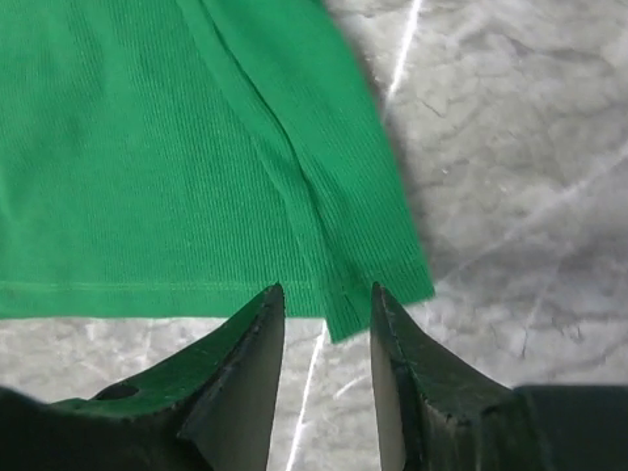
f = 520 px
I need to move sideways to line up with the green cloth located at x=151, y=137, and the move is 3in to the left.
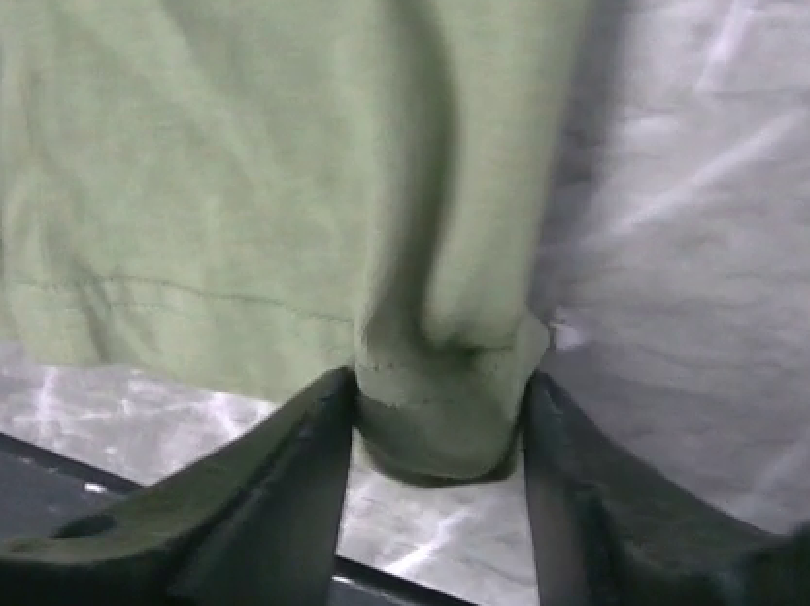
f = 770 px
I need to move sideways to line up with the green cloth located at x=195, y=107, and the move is 2in to the left.
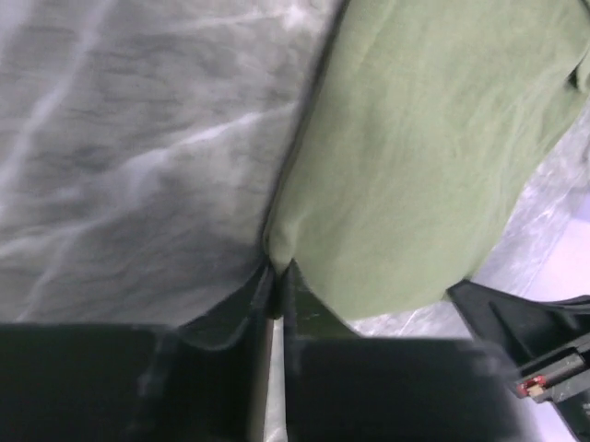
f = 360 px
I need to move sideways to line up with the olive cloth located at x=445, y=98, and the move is 3in to the right.
